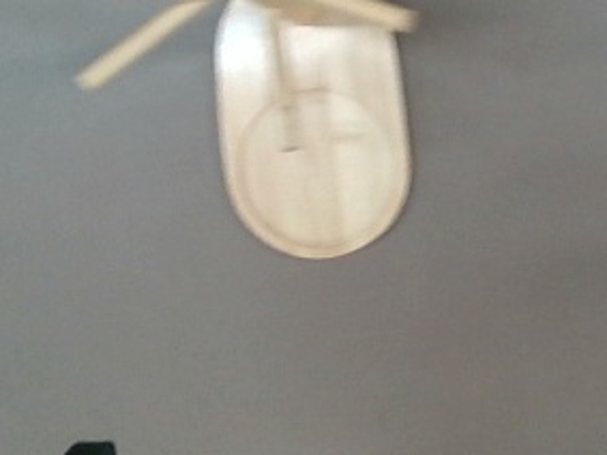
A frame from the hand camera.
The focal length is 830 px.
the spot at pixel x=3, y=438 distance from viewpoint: 70.7 cm
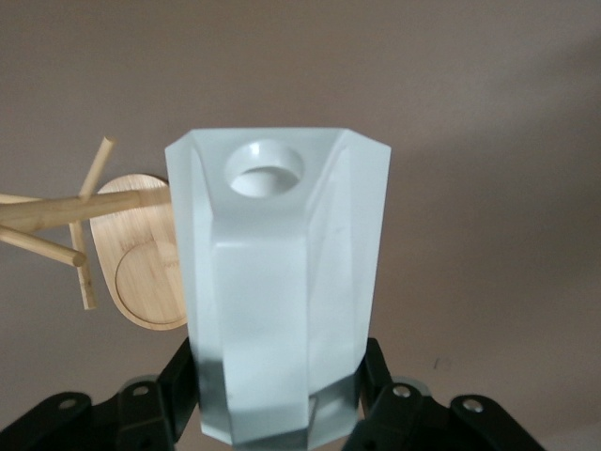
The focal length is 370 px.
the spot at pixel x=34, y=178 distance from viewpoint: 48.1 cm
